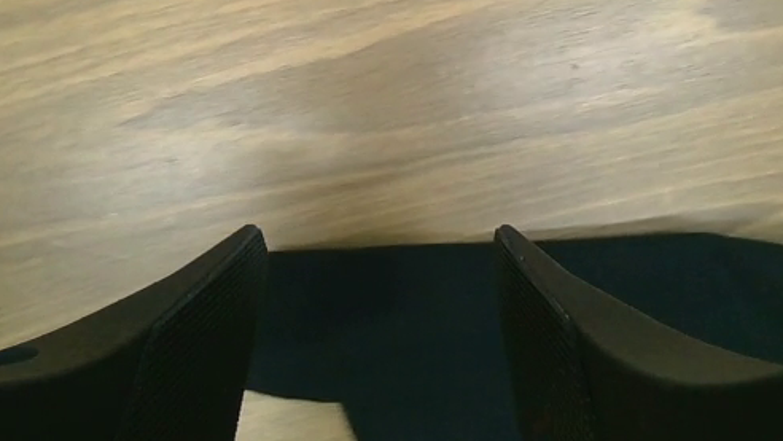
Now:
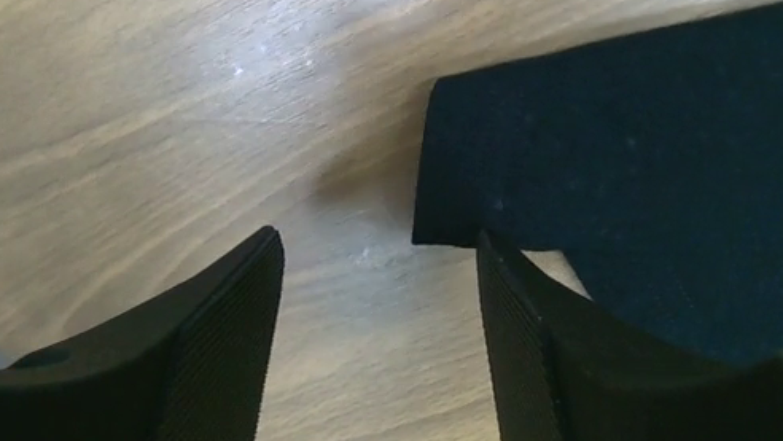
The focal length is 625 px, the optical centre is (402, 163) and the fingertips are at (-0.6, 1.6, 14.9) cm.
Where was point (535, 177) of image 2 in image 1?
[324, 339]
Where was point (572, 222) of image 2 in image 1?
[346, 379]
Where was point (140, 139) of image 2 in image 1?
[8, 253]
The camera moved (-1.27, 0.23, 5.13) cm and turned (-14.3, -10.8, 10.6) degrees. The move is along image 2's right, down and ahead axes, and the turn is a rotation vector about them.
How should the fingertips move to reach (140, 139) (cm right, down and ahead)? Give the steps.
Same point in image 1: (8, 253)
Lens distortion: small, but there's too little parallax to triangulate reliably
Depth by eye ≈ 16.7 cm
Right of the camera = (x - centre x) · depth / focal length = (140 - 402) · 16.7 / 625 = -7.0 cm
Down from the camera = (y - centre y) · depth / focal length = (139 - 163) · 16.7 / 625 = -0.6 cm
Offset = (right, down, depth) - fingertips = (-7.0, -0.6, 16.7) - (-0.6, 1.6, 14.9) = (-6.4, -2.2, 1.8) cm
Would closing now pinch that exact spot? no
